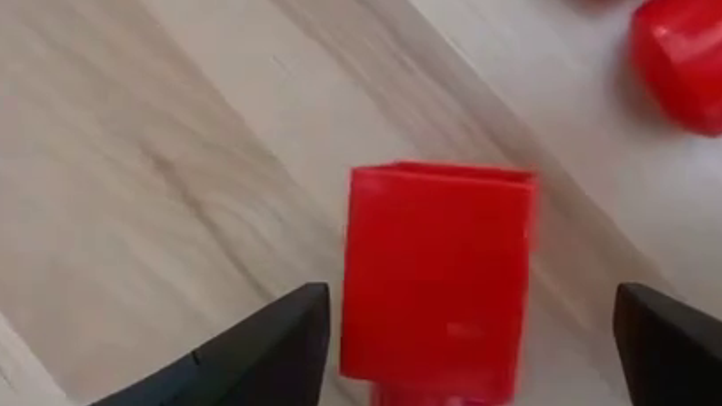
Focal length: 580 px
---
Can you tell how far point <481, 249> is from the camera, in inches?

3.5 in

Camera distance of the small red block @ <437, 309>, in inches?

3.6 in

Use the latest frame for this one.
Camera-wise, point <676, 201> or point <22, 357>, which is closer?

point <676, 201>

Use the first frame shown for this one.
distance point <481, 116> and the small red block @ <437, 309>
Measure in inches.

1.8 in

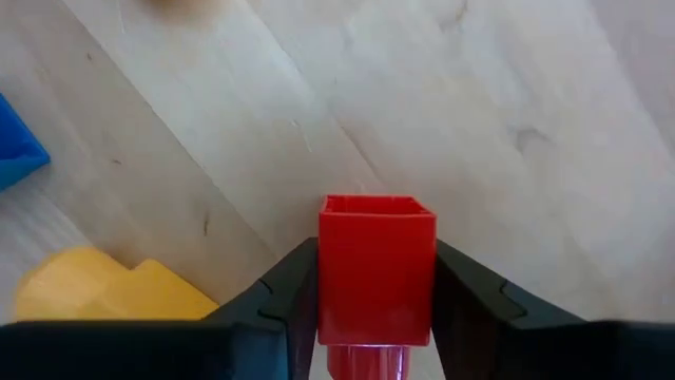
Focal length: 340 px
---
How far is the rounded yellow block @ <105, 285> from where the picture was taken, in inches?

4.0 in

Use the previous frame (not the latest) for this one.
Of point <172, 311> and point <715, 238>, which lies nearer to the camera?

point <715, 238>

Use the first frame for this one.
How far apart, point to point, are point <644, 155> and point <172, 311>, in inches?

4.6 in

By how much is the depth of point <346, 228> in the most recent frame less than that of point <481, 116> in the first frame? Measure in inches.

1.2 in

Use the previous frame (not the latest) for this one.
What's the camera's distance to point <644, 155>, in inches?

4.2 in

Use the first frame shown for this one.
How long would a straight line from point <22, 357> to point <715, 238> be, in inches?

7.0 in

